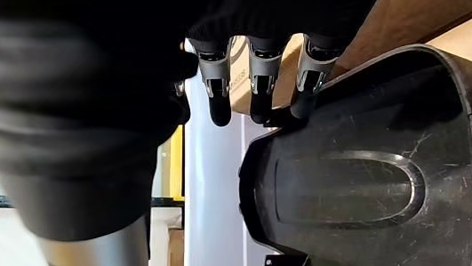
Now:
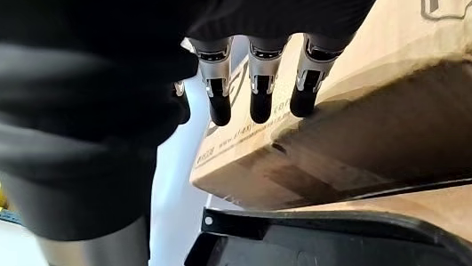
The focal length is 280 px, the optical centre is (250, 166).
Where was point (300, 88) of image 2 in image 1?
on the gripper
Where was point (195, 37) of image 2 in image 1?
on the gripper
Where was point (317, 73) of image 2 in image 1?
on the gripper
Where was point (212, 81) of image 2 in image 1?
on the gripper
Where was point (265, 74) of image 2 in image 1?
on the gripper
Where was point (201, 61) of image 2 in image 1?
on the gripper
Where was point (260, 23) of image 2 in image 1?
on the gripper
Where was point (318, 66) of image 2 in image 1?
on the gripper
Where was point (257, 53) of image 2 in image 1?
on the gripper
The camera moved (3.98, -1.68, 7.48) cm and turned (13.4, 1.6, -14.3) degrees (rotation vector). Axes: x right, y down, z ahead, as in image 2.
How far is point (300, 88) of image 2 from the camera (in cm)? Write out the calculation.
Match in image 1: it moves with the camera, so can't triangulate
Estimated depth ≈ 13.3 cm
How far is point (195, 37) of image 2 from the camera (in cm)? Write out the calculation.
Match in image 1: it moves with the camera, so can't triangulate
Estimated depth ≈ 9.0 cm
